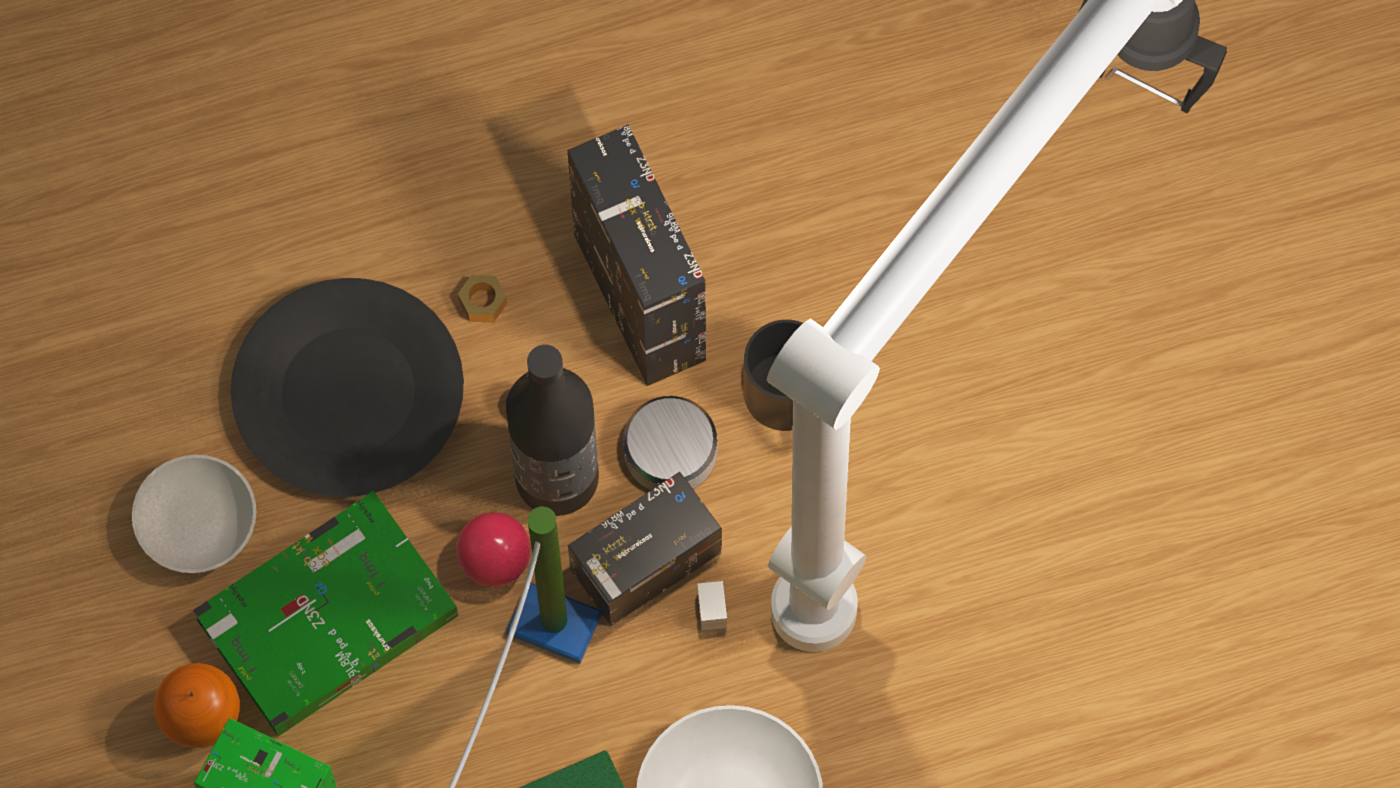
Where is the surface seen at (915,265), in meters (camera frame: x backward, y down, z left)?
(-3.406, -0.098, -0.164)

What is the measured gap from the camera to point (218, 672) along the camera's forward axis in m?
3.924

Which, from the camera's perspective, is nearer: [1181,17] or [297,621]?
[1181,17]

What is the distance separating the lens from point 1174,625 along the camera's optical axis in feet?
13.092

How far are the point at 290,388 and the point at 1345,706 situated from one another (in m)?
0.992

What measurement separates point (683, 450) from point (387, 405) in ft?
0.907

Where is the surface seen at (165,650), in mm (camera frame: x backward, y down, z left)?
(-3987, 229, 477)

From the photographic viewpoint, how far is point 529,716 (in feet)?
13.007

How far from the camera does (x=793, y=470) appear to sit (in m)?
3.599

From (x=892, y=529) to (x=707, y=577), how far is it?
173 millimetres

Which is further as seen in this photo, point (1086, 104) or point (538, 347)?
point (1086, 104)

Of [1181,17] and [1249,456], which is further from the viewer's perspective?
[1249,456]

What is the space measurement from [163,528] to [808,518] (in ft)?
2.202

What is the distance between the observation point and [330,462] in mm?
4037

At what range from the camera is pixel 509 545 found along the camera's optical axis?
3.953 meters

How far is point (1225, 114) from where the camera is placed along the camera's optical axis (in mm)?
4158

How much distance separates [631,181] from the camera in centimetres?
391.7
